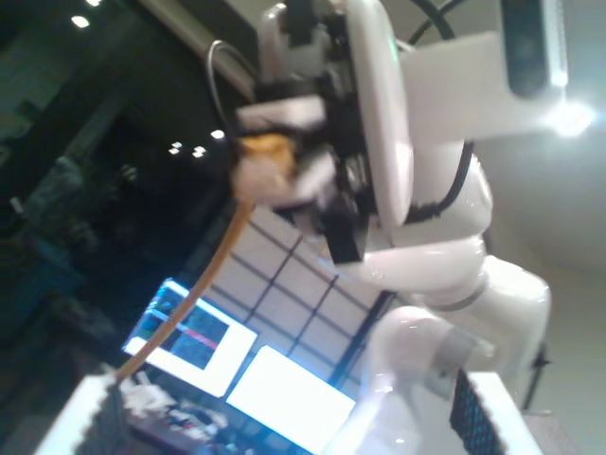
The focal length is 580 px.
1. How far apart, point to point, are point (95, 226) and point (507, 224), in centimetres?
236 cm
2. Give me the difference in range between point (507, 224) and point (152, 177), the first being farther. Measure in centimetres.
82 cm
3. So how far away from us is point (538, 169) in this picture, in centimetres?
287 cm
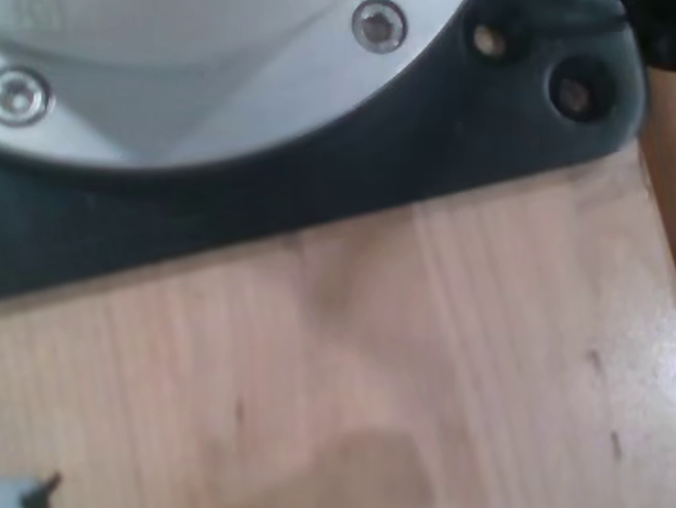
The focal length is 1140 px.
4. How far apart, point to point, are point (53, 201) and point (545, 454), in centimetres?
9 cm
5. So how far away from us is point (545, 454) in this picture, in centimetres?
19 cm
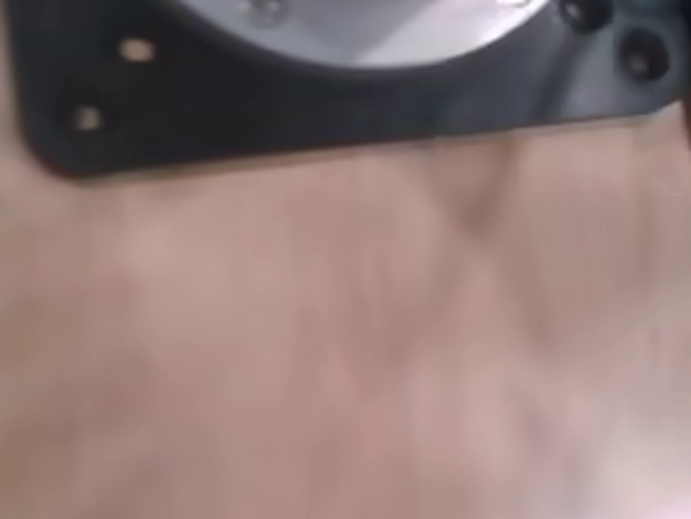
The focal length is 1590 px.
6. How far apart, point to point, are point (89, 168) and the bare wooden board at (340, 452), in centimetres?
7 cm
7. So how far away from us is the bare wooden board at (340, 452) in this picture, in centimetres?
32 cm
